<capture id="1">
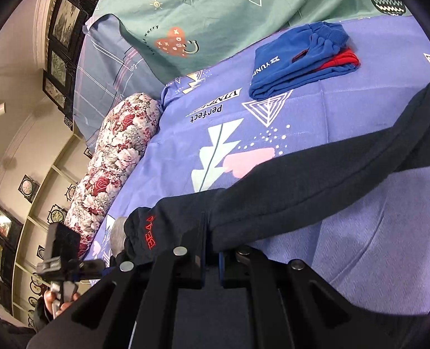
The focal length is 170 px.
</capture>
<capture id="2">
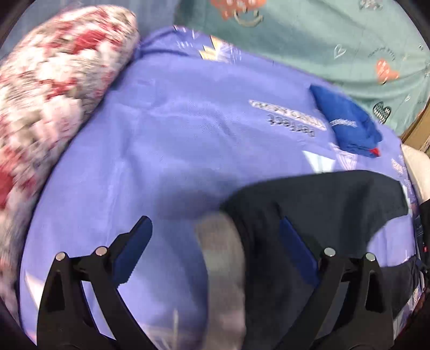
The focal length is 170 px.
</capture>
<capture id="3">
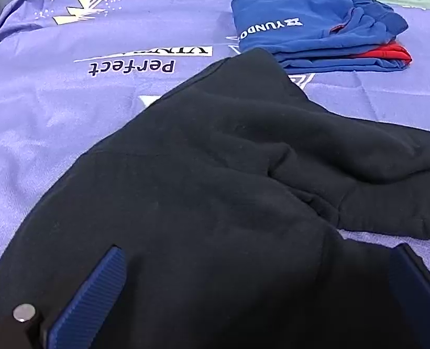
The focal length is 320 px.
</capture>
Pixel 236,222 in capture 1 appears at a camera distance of 99mm.
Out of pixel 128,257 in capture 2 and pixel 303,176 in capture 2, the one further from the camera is pixel 303,176 in capture 2.
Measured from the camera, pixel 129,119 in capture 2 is 224mm away.
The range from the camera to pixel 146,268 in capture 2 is 138mm.
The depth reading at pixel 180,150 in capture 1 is 402mm.
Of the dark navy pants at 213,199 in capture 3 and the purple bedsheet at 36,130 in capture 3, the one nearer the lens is the dark navy pants.
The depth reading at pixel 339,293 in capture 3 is 139mm.
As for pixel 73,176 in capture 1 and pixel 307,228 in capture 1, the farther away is pixel 73,176 in capture 1.
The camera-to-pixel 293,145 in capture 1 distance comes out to 203mm.
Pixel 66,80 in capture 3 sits 345mm from the camera.
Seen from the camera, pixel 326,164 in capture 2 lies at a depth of 256mm.
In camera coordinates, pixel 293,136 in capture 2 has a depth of 258mm.
